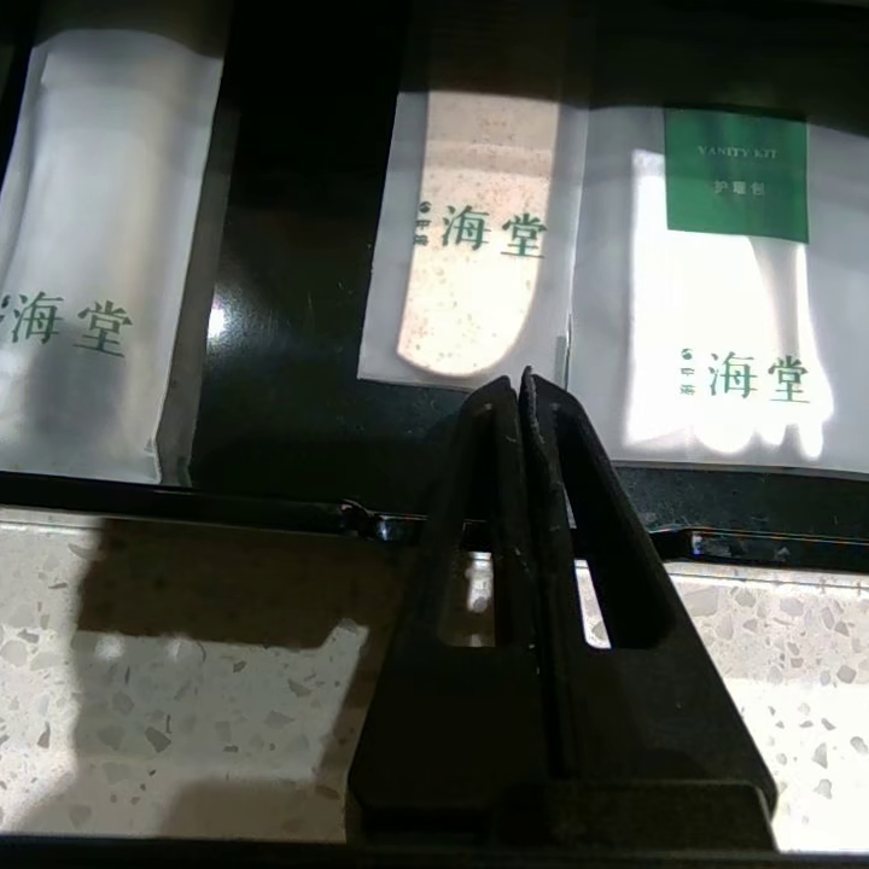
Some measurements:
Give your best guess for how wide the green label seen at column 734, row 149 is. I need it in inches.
1.1 inches.
